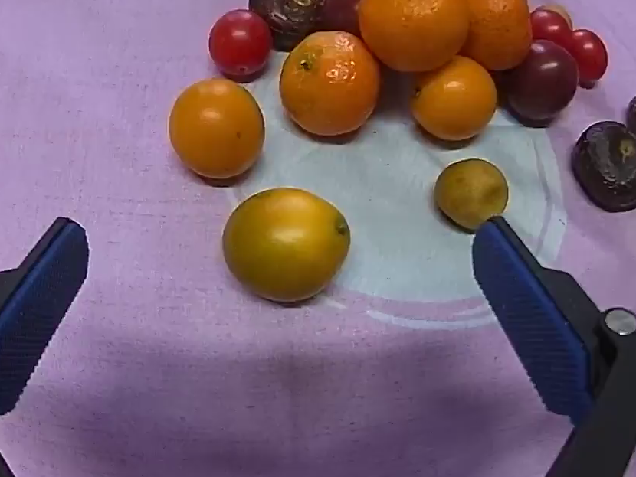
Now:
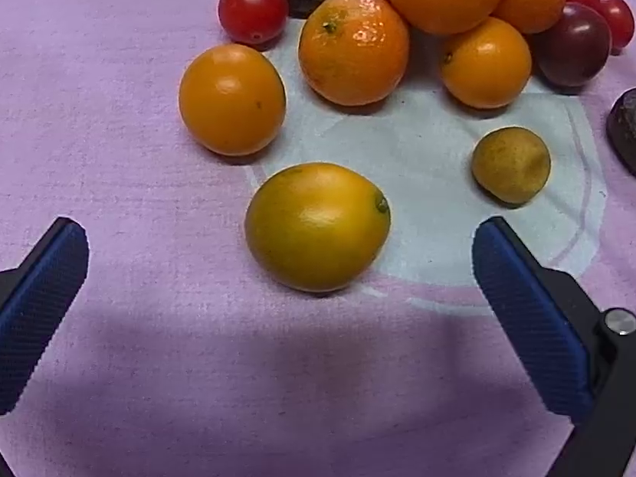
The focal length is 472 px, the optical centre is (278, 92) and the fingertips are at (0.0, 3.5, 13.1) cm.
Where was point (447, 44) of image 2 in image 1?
[416, 81]
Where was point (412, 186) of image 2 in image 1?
[377, 210]
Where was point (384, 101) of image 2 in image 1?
[356, 132]
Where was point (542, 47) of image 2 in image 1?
[511, 82]
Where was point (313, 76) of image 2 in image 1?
[291, 108]
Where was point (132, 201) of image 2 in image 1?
[124, 215]
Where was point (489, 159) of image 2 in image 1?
[448, 188]
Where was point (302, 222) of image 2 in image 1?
[269, 239]
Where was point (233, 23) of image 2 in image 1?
[221, 56]
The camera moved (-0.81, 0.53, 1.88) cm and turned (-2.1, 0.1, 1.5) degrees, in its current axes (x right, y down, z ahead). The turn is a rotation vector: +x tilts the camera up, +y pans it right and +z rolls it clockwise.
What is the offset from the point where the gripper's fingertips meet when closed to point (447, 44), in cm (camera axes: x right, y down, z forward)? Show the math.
In image 1: (416, 81)
Lens distortion: too large to triangulate
Depth ~ 17.2 cm
Right of the camera ~ 6.4 cm
Down from the camera ~ -1.8 cm
Offset = (right, down, depth) - fingertips = (6.4, -1.8, 17.2) - (0.0, 3.5, 13.1) = (6.4, -5.3, 4.1) cm
Between the fingers? no
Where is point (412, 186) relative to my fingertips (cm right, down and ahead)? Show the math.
In image 1: (377, 210)
Lens distortion: small
Corrected for the turn = (377, 210) rotated by (2.1, -0.1, -1.5) degrees = (378, 189)
Parallax in x = 378 - 412 = -34 px
Pixels from centre = 378 - 278 = 100 px
Depth = (focal length * move right - pixels from centre * move ahead) / parallax = (472 * (-0.81) - 100 * 1.88) / (-34) = (-382.32 - 188) / (-34) = -570.32 / (-34) = 16.8 cm
Right of the camera ~ 5.0 cm
Down from the camera ~ 3.5 cm
Offset = (right, down, depth) - fingertips = (5.0, 3.5, 16.8) - (0.0, 3.5, 13.1) = (5.0, 0.0, 3.7) cm
Between the fingers? no
